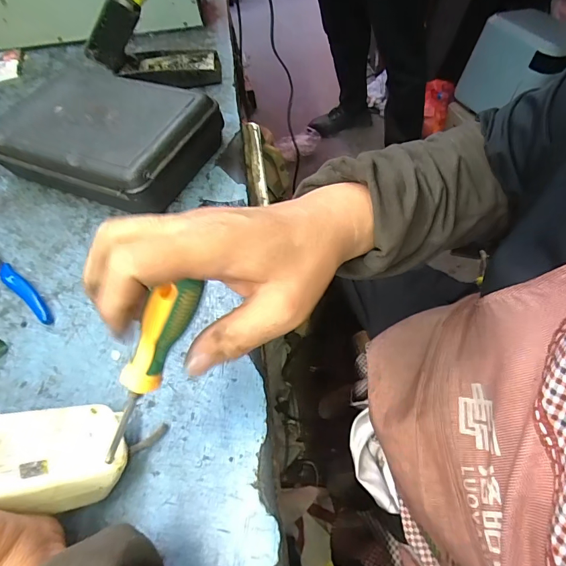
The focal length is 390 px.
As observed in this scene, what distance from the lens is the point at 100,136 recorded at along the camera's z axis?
1.464 ft

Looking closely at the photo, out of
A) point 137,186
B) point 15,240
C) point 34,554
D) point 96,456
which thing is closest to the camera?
point 34,554

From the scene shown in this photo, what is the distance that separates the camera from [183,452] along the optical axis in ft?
1.06

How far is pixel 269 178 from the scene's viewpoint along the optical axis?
1.41 meters

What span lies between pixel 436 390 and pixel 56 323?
0.35 metres

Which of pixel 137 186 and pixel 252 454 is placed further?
pixel 137 186

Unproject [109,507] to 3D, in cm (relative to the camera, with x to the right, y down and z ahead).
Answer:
(-11.7, 15.3, 31.6)

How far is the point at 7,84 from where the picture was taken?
0.66m

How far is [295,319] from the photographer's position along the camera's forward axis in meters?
0.23

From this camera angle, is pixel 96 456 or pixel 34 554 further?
pixel 96 456

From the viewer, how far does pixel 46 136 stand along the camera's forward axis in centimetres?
45.6

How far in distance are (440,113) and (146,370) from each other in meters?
1.64

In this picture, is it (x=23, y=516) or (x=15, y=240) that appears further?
(x=15, y=240)

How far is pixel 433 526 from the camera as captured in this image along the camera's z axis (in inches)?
12.83

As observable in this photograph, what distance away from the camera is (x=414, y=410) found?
13.83 inches

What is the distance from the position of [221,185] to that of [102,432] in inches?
10.81

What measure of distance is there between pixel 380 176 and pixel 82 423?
27.4cm

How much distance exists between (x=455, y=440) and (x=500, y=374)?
0.236ft

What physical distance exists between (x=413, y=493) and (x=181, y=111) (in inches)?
17.20

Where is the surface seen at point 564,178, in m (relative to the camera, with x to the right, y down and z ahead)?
(0.186, -0.068, 0.232)

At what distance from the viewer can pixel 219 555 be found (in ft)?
0.95

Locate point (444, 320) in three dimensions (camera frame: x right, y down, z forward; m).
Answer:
(0.170, 0.037, 0.398)

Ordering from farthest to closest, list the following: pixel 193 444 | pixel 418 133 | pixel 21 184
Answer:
pixel 418 133, pixel 21 184, pixel 193 444
